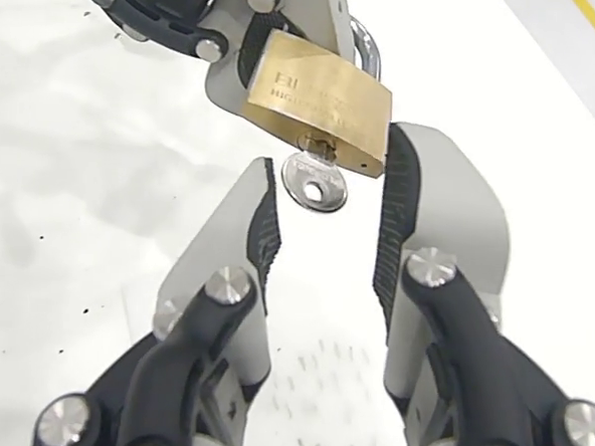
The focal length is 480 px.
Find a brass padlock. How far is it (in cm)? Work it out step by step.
Position in the image: (309, 97)
Opposite edges: (304, 149), (345, 61)
Size in pixels = √((345 − 304)² + (149 − 61)²) = 97 px
Physical size ≈ 3.1 cm
Distance = focal length × physical size ÷ size in pixels = 480 × 3.1 ÷ 97 = 15.3 cm
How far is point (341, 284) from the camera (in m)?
0.287
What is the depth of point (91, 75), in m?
0.288
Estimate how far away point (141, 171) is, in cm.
27.6
